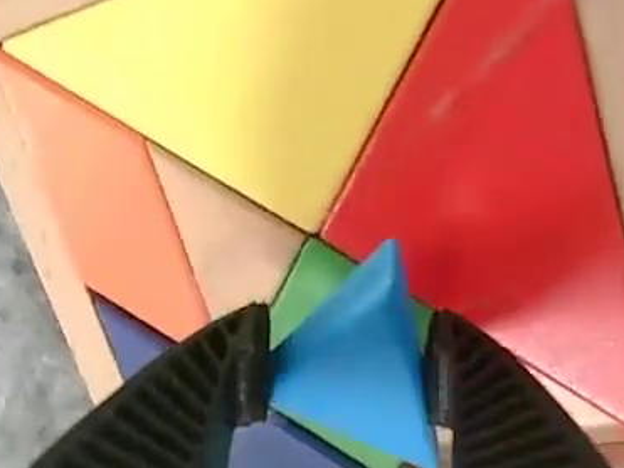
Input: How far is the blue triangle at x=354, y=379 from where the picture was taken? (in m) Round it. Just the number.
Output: 0.12
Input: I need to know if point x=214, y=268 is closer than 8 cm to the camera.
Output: no
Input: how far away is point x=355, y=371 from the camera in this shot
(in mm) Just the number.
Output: 115
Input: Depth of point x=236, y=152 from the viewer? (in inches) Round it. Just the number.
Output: 5
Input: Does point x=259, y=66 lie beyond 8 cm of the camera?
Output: yes
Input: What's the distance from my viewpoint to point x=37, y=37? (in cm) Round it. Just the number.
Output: 15
